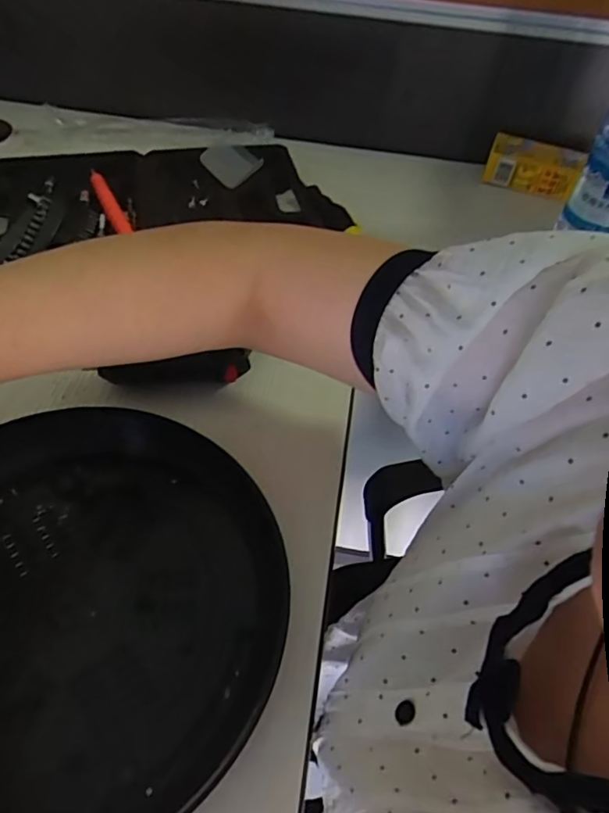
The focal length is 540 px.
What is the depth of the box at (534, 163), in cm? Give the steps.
Endpoints: (488, 155), (579, 178)
Actual span ~ 11.4 cm
Span in the image = sqrt((579 - 488)**2 + (178 - 155)**2) = 94 px
Depth = focal length * actual span / span in the image = 540 * 11.4 / 94 = 65.5 cm
